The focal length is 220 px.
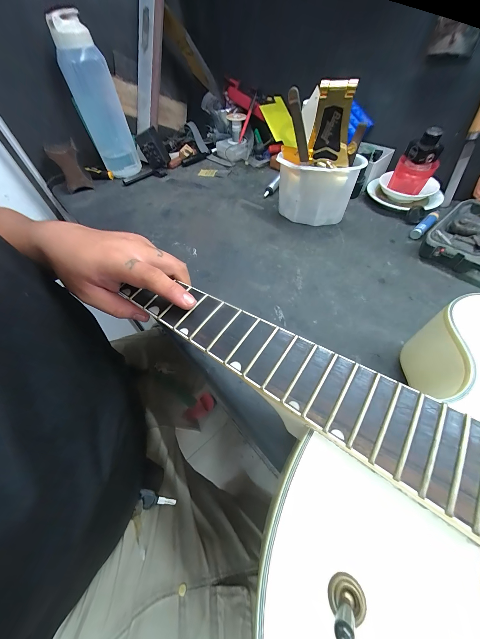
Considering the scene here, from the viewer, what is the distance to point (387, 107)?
0.457 metres

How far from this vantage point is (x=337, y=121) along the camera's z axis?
31.0 centimetres

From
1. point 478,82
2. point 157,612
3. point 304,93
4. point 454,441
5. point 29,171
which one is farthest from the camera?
point 29,171

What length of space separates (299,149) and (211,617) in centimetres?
63.8

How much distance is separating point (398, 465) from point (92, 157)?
2.711ft

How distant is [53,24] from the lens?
16.47 inches

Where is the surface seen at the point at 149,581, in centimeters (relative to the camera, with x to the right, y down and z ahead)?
(-10.9, 31.7, 27.5)

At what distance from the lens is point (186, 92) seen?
653mm

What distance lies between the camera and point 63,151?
485 mm

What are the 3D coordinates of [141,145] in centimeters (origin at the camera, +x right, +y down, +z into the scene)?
(-25.7, -45.6, 57.5)

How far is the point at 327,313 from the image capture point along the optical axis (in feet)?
1.014

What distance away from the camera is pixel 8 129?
1.586 feet

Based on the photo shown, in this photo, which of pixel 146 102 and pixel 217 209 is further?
pixel 146 102

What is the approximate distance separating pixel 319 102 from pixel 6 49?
62.9 cm

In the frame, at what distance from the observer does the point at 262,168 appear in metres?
0.587

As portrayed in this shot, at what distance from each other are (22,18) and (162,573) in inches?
37.57

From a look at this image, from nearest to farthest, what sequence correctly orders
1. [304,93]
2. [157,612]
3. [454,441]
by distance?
[454,441] → [157,612] → [304,93]

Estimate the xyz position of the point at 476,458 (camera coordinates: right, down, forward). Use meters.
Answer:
(0.126, 0.073, 0.119)

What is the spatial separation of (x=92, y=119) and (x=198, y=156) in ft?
0.855

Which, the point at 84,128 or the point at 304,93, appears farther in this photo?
the point at 84,128

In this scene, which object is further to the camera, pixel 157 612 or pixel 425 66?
pixel 425 66

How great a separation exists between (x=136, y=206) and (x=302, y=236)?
37.5 centimetres

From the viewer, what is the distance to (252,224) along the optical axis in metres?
0.441
